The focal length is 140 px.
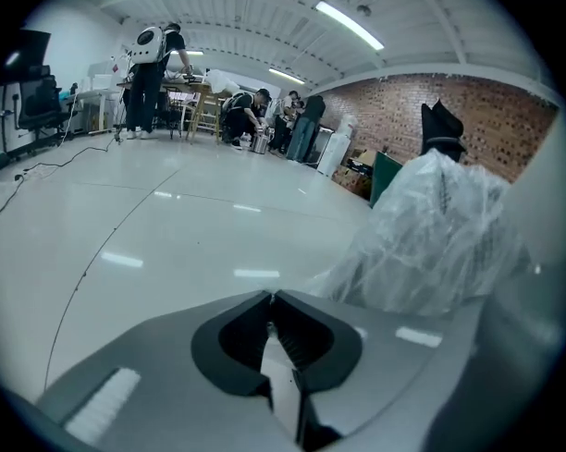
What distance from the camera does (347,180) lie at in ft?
6.850

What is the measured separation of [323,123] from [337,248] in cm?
426.2

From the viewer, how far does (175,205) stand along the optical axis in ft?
1.159

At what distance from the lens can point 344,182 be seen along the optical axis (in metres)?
2.138

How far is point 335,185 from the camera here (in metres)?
1.949

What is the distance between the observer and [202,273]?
9.02 inches

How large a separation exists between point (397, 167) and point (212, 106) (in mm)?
5221

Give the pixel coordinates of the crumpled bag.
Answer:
(436, 232)

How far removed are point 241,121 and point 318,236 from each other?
226.3cm

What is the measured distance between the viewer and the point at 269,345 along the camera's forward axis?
0.175 metres

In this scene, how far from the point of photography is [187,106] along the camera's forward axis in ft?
8.778

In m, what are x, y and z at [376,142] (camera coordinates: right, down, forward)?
(1.636, -1.422, 1.961)

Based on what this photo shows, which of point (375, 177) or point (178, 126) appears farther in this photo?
point (178, 126)

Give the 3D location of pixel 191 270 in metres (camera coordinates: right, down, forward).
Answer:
(-0.168, 0.084, 0.223)

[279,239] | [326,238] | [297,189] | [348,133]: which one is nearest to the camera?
[279,239]

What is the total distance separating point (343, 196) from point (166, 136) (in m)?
2.697

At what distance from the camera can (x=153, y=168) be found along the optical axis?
1.671 feet

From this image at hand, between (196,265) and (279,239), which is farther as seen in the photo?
(279,239)
